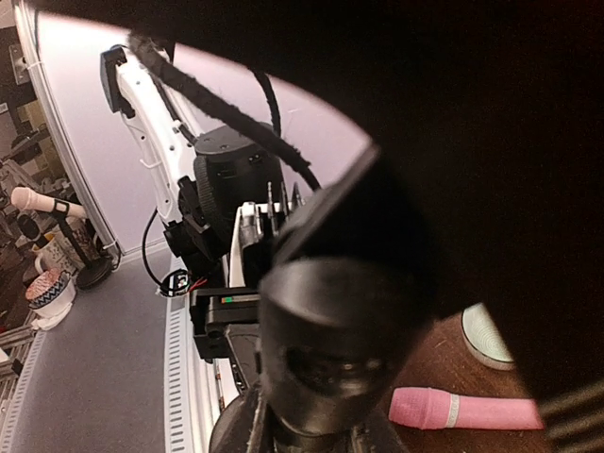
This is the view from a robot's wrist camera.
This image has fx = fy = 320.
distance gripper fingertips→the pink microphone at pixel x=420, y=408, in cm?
approx 24.7 cm
